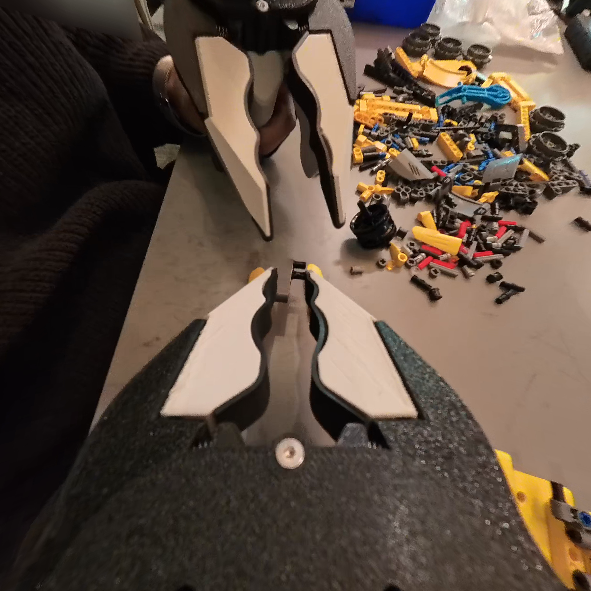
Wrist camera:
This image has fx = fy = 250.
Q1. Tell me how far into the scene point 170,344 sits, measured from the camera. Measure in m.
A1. About 0.08 m.

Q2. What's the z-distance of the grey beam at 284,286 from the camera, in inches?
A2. Depth: 6 in.

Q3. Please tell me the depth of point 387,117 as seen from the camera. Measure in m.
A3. That's 0.27 m.

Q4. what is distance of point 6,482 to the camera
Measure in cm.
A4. 16 cm from the camera.

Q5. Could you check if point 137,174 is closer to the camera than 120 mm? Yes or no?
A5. no

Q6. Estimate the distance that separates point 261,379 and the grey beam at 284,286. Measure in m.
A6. About 0.08 m apart.

